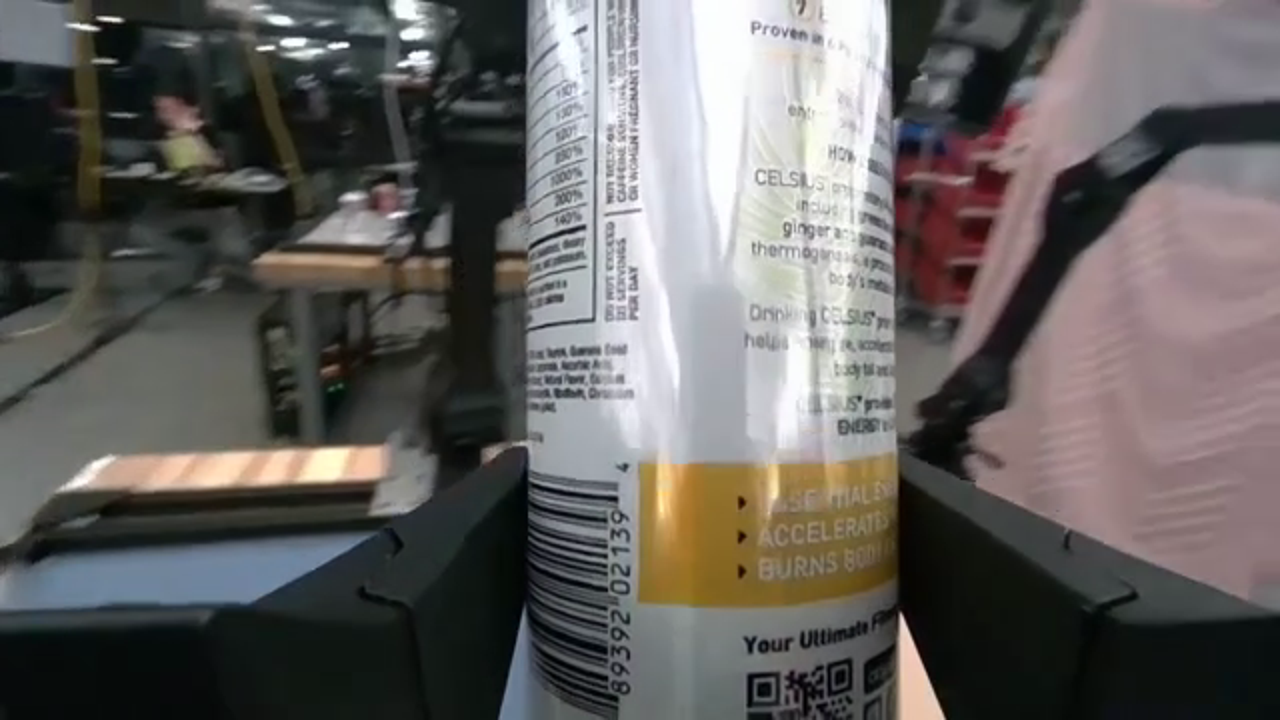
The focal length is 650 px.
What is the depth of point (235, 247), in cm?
336.8
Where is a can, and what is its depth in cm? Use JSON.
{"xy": [709, 201], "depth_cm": 7.9}
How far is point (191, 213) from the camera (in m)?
3.298
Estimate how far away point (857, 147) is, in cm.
8.5
